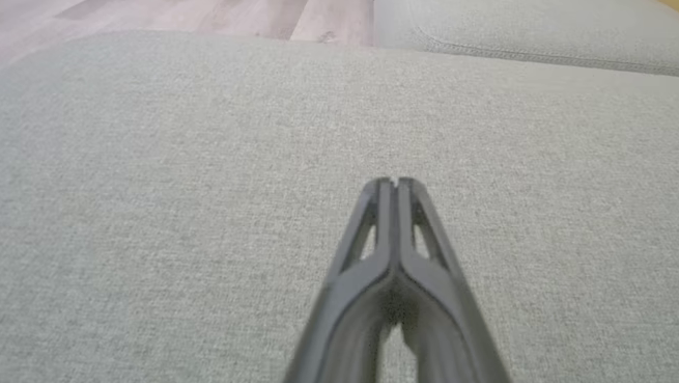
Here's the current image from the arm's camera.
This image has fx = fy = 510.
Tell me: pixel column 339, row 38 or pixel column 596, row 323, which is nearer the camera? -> Pixel column 596, row 323.
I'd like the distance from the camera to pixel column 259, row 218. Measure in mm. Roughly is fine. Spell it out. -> Two hundred forty-seven millimetres.
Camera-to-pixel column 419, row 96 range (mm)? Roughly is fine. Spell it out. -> Three hundred sixty-four millimetres.
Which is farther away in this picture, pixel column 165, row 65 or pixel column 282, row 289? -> Pixel column 165, row 65.
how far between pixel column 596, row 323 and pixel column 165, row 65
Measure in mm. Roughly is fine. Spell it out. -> Three hundred forty-nine millimetres.
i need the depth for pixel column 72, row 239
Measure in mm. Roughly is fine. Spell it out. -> Two hundred thirty-six millimetres.
